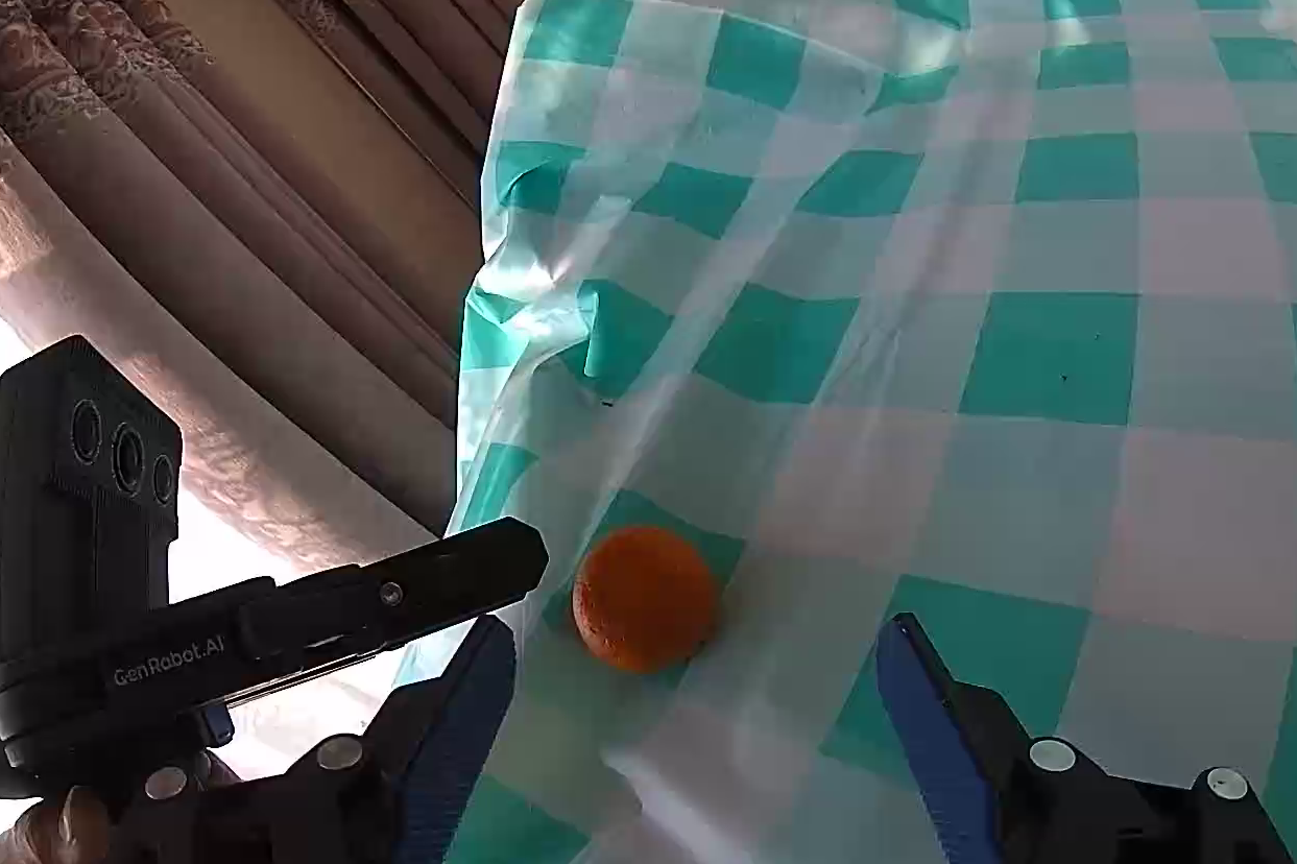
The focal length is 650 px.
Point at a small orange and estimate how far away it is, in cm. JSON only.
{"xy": [648, 594], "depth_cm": 18.3}
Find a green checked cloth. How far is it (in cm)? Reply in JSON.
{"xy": [1007, 222], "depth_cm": 23.0}
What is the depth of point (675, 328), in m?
0.320
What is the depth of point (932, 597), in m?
0.167
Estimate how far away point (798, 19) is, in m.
0.342
